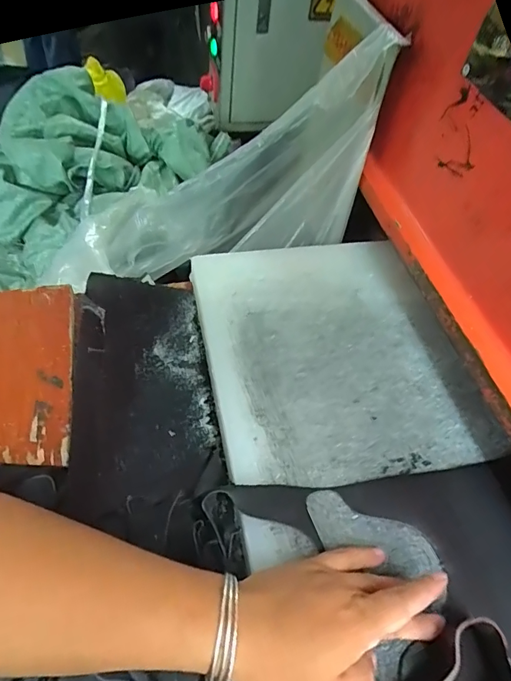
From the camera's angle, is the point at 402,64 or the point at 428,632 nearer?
the point at 428,632

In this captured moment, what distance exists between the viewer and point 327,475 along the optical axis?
38.0cm

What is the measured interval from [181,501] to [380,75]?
17.96 inches

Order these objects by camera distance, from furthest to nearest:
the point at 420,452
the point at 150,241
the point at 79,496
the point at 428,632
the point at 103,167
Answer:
the point at 103,167
the point at 150,241
the point at 420,452
the point at 79,496
the point at 428,632

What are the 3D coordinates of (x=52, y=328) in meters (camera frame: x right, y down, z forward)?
(-0.211, -0.012, 0.459)

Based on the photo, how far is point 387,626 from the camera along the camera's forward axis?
273mm

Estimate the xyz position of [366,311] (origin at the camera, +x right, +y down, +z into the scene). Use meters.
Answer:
(0.122, -0.031, 0.488)

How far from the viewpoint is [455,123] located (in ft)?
1.31

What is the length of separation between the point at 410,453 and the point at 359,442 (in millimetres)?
46

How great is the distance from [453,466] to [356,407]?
0.320ft

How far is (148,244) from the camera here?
709mm

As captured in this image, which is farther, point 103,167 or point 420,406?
point 103,167

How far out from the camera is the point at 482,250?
39.5cm

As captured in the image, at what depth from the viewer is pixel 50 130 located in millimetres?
814

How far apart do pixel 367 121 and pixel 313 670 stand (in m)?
0.49

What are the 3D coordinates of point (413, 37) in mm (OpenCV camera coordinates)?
(152, -291, 426)

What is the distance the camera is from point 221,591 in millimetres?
277

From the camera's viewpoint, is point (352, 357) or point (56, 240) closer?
point (352, 357)

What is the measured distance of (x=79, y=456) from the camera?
0.39 metres

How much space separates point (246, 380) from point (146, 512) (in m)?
0.14

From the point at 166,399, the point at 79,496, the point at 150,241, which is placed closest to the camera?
the point at 79,496

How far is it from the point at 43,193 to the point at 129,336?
57.4 cm

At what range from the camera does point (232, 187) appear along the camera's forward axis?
0.64 m
